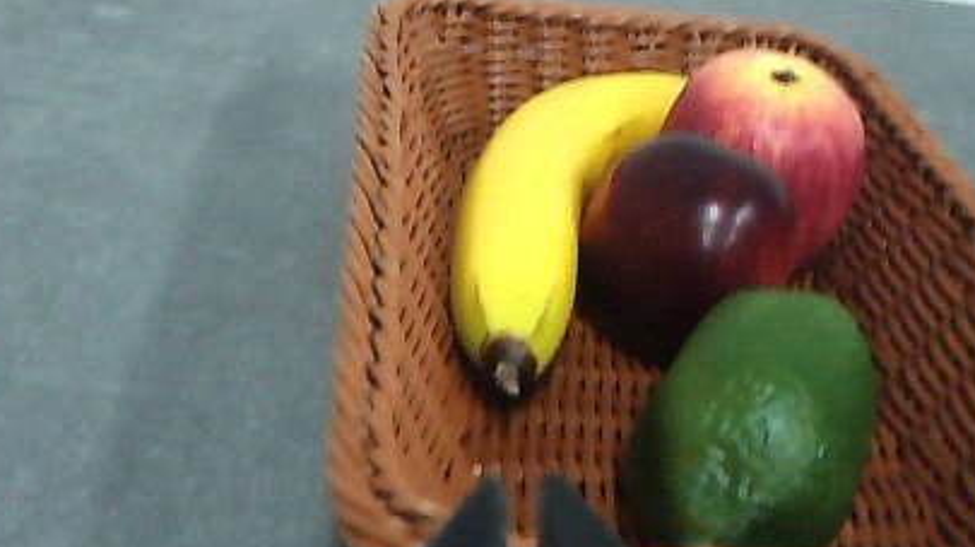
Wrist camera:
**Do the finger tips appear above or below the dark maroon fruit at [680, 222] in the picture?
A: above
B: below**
B: below

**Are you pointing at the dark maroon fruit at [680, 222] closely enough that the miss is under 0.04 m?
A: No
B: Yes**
A: No

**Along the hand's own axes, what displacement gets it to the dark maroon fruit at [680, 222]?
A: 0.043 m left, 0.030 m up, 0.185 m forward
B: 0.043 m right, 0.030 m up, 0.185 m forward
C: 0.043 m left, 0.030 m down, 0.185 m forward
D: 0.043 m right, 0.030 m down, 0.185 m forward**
D: 0.043 m right, 0.030 m down, 0.185 m forward

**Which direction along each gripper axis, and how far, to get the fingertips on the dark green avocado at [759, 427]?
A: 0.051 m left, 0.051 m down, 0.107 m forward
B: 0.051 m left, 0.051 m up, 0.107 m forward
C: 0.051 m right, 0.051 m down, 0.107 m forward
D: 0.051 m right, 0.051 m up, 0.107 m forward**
C: 0.051 m right, 0.051 m down, 0.107 m forward

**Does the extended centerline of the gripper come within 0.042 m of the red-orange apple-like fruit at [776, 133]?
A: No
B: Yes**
A: No

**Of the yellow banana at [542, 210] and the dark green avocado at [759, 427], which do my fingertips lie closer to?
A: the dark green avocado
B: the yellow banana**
A: the dark green avocado

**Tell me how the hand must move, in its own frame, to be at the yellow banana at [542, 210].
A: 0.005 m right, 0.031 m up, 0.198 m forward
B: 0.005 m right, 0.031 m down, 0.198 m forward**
B: 0.005 m right, 0.031 m down, 0.198 m forward

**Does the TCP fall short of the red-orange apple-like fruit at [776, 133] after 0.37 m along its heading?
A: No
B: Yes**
A: No

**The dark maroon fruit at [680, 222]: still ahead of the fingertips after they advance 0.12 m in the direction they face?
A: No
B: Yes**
B: Yes

